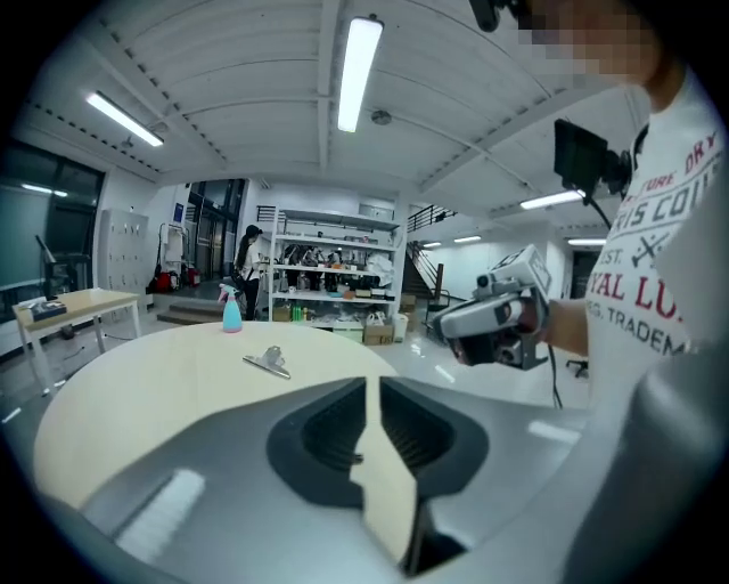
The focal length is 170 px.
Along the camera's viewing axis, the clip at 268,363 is 16.7 in out.
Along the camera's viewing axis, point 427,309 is 120.0 in out.
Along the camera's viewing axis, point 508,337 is 7.9 in out.
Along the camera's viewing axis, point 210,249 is 161.1 in out.
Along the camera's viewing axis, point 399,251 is 113.1 in out.
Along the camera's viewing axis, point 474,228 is 177.2 in out.
